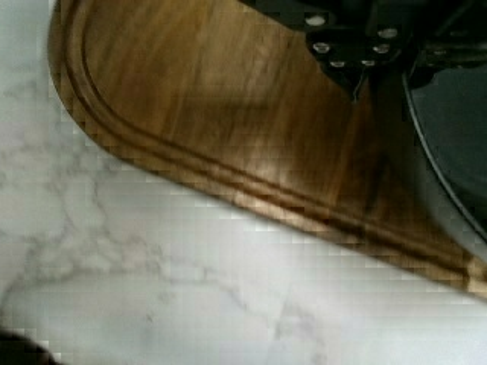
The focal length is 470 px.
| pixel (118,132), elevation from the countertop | 1.5 centimeters |
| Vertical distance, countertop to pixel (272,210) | 1.7 centimeters |
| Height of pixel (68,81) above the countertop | 1.7 centimeters |
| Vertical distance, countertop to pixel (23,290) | 0.0 centimeters |
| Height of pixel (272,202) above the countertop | 1.5 centimeters |
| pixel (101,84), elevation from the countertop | 1.6 centimeters |
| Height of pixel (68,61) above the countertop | 1.5 centimeters |
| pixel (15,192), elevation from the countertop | 0.0 centimeters |
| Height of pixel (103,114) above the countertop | 1.6 centimeters |
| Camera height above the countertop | 23.3 centimeters |
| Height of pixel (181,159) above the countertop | 1.6 centimeters |
